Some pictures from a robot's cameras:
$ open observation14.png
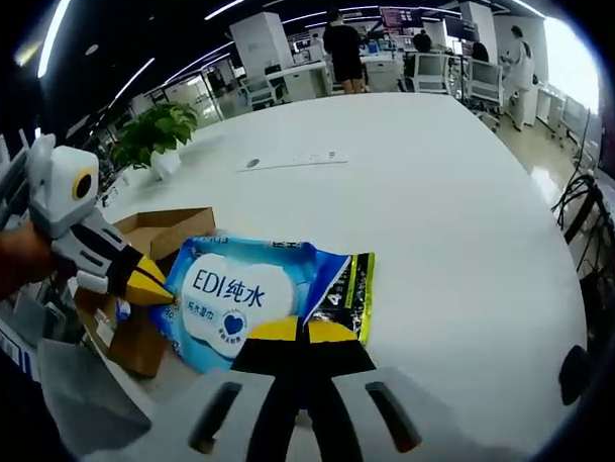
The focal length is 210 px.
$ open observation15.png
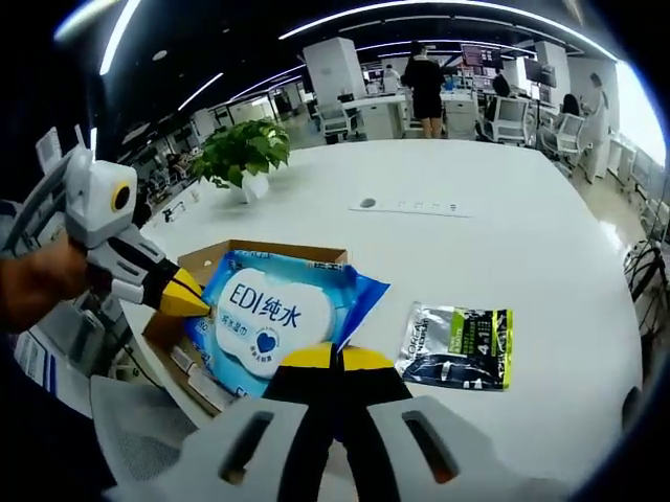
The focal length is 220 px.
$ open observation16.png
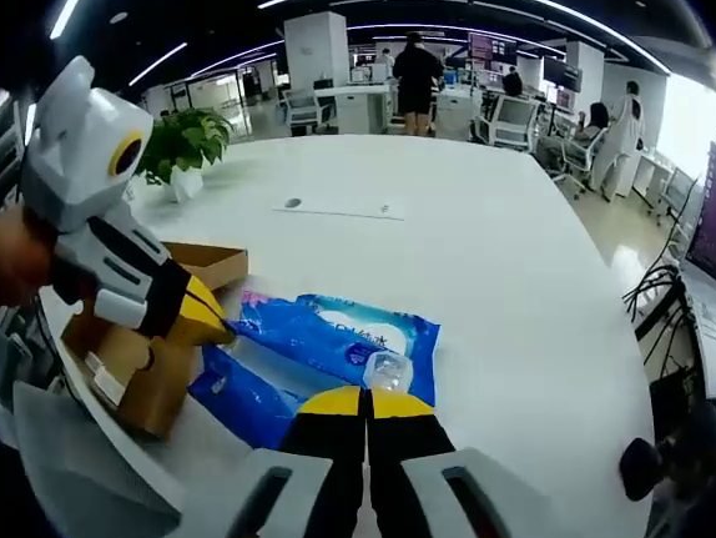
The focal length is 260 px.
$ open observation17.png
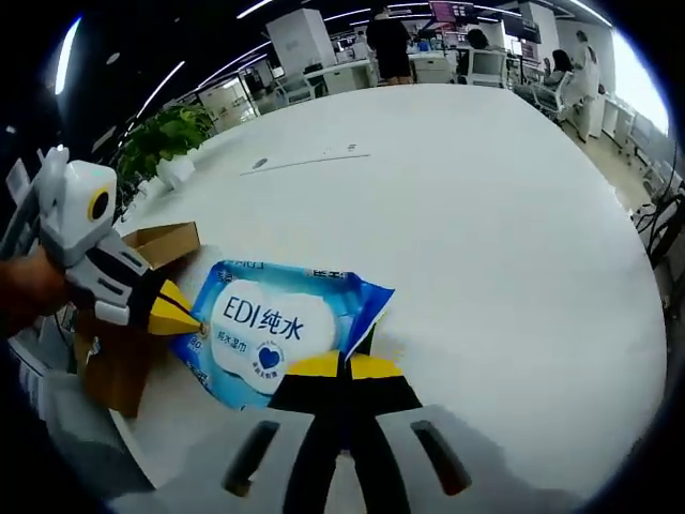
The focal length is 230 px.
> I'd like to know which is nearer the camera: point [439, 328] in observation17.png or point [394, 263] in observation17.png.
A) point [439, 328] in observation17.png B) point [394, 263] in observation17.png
A
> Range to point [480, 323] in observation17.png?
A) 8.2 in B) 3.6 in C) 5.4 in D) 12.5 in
C
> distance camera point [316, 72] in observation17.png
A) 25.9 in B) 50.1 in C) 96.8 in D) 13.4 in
C
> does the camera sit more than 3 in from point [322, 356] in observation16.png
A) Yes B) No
A
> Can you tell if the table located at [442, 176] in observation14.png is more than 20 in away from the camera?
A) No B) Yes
A
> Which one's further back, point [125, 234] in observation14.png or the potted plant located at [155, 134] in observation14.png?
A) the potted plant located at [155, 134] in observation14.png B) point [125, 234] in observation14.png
A
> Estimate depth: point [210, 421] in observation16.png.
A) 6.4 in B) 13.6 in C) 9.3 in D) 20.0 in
C
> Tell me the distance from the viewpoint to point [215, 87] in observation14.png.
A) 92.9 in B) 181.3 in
B
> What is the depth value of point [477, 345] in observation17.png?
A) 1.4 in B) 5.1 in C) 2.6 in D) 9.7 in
B
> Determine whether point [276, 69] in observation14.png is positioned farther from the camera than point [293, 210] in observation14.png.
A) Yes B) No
A
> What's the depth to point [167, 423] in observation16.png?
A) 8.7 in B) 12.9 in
A
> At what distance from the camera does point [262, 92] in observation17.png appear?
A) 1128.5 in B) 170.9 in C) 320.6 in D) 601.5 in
B
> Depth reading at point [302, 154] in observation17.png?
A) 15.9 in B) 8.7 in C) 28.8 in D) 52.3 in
A
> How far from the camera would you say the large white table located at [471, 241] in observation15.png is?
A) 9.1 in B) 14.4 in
B
